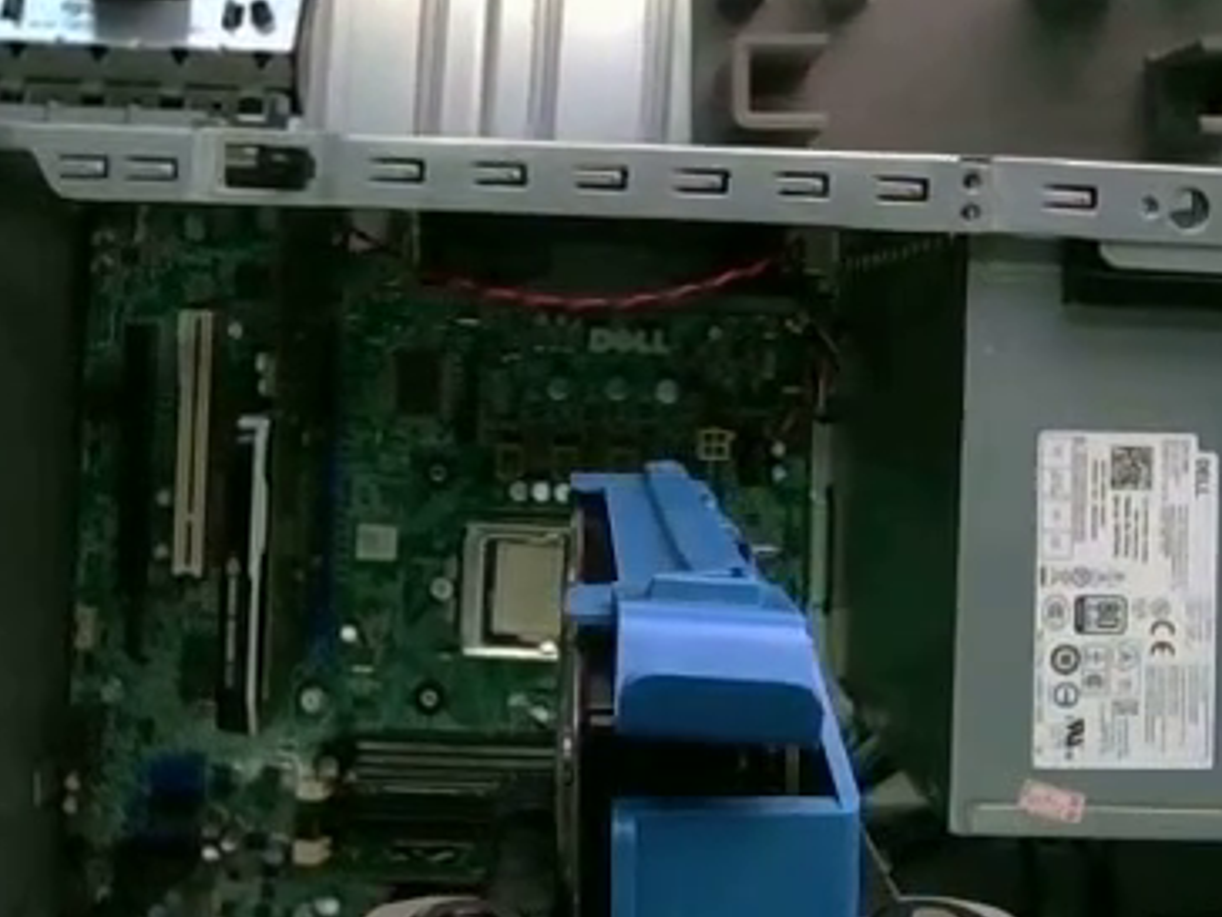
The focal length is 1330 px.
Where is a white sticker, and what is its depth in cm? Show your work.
Pixel: (1122, 673)
Endpoints: (1122, 768), (1127, 436)
Span in pixels = √((1127 − 1122)² + (768 − 436)²) = 332 px
True span ≈ 7.7 cm
Distance = focal length × true span / span in pixels = 1330 × 7.7 / 332 = 30.8 cm
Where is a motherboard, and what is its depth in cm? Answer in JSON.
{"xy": [340, 428], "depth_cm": 44.0}
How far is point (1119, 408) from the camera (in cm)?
30.6
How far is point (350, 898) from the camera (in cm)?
42.9
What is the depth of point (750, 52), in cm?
42.1
